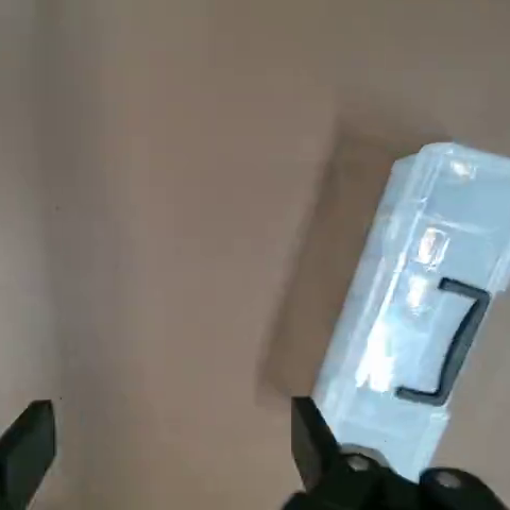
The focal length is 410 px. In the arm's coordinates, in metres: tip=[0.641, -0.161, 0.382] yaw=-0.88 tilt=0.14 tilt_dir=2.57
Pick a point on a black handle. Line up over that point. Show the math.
Black handle: at (463, 339)
Going straight down, the gripper lands at: (233, 252)
Gap right in the picture ≈ 0.230 m
Gap up in the picture ≈ -0.067 m
Picture right, in the arm's axes = (cos(yaw), sin(yaw)) = (cos(-0.88), sin(-0.88)) = (0.637, -0.771)
Picture up, in the arm's axes = (-sin(yaw), cos(yaw)) = (0.771, 0.637)
Move = gap right × picture right + gap up × picture up = 0.230 × (0.637, -0.771) + (-0.067) × (0.771, 0.637) = (0.095, -0.220) m
Target = tip + move = (0.641, -0.161) + (0.095, -0.220) = (0.736, -0.381) m
Length of the move = √(0.095² + (-0.220)²) = 0.240 m
Already lined up (within 0.02 m)? 0.240 ≥ 0.02, so no
